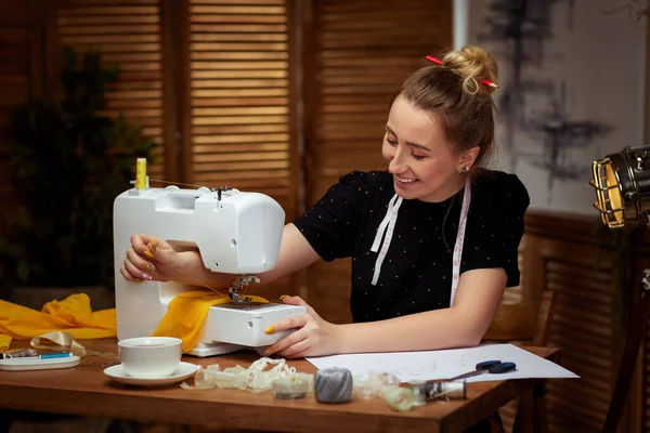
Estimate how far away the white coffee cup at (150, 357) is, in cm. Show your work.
Opposite edges: (118, 353), (182, 353)
Real size across the view ≈ 10.5 cm
Size in the image = 182 - 118 = 64 px
Focal length ≈ 1510 px
Depth = focal length * real size / size in the image = 1510 * 10.5 / 64 = 247.7 cm
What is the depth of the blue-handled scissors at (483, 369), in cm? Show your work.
Opposite edges: (446, 379), (516, 368)
Real size across the view ≈ 12.2 cm
Size in the image = sqrt((516 - 446)^2 + (379 - 368)^2) = 71 px
Depth = focal length * real size / size in the image = 1510 * 12.2 / 71 = 259.5 cm
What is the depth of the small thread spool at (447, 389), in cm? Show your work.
Opposite edges: (424, 391), (466, 389)
Real size across the view ≈ 6.8 cm
Size in the image = sqrt((466 - 424)^2 + (391 - 389)^2) = 42 px
Depth = focal length * real size / size in the image = 1510 * 6.8 / 42 = 244.5 cm
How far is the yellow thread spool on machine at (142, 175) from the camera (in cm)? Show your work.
Opposite edges: (141, 157), (141, 189)
Real size across the view ≈ 6.0 cm
Size in the image = 189 - 157 = 32 px
Depth = focal length * real size / size in the image = 1510 * 6.0 / 32 = 283.1 cm
